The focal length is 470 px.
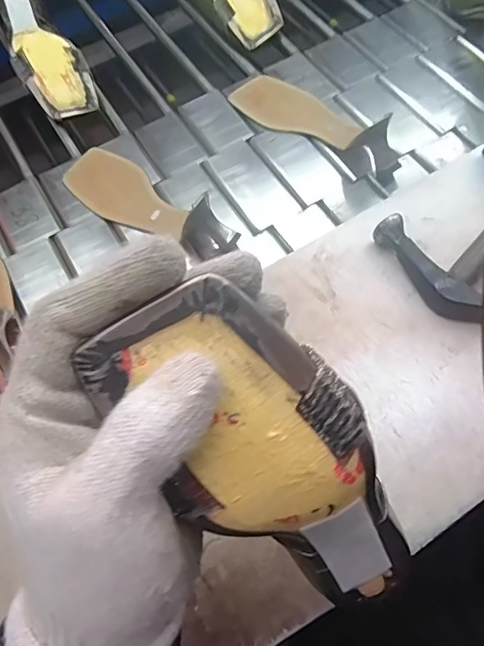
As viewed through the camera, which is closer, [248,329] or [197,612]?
[248,329]

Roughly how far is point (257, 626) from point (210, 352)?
23.0 cm

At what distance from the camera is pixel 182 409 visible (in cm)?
14.8

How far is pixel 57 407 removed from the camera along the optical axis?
0.538ft

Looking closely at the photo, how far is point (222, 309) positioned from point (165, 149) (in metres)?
0.48

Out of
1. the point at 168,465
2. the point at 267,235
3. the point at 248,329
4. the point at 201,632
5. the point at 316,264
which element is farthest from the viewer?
the point at 267,235

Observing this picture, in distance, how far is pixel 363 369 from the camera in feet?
1.24

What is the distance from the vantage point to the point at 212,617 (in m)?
0.30

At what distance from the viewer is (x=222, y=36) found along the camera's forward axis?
673 mm

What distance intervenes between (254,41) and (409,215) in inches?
14.63

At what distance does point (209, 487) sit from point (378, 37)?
0.69m

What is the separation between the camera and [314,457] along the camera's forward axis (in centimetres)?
17.9

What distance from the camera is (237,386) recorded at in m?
0.17

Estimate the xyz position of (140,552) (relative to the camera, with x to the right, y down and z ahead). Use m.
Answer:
(-0.032, 0.072, 0.143)

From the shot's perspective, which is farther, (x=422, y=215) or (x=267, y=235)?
(x=267, y=235)

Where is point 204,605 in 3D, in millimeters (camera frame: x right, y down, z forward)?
(-25, 190, 305)

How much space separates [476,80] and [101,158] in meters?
0.48

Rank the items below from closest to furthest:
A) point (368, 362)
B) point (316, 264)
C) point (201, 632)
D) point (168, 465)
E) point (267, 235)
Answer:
point (168, 465), point (201, 632), point (368, 362), point (316, 264), point (267, 235)

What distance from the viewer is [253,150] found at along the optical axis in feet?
1.91

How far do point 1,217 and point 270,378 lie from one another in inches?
19.61

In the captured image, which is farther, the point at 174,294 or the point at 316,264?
the point at 316,264

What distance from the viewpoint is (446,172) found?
1.537 ft

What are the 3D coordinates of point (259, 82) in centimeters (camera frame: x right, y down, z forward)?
(2.2, -30.2, 62.5)
